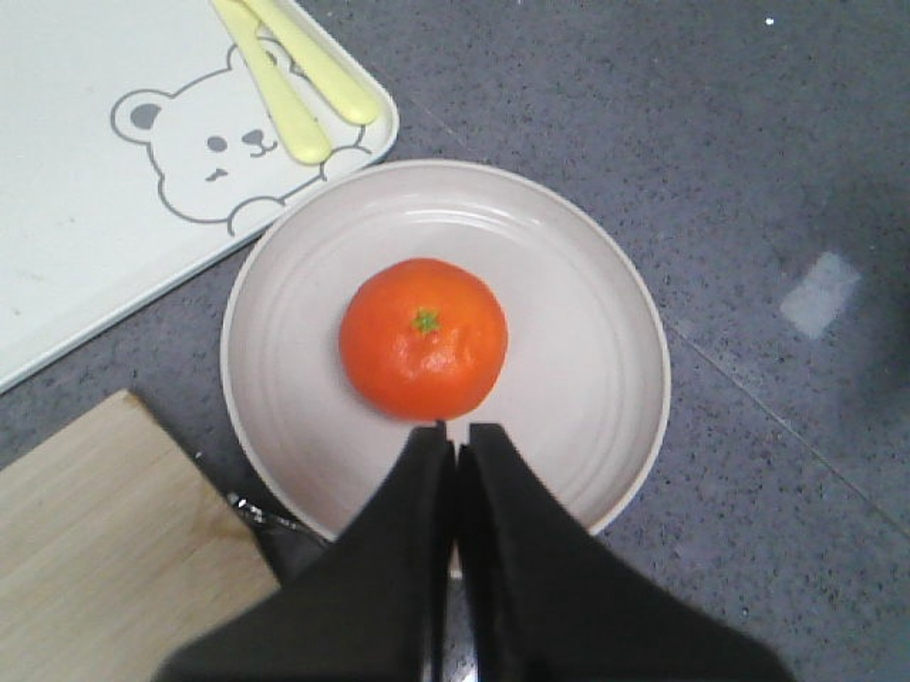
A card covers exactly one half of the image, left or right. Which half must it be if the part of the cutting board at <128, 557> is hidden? left
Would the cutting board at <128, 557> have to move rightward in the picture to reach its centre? yes
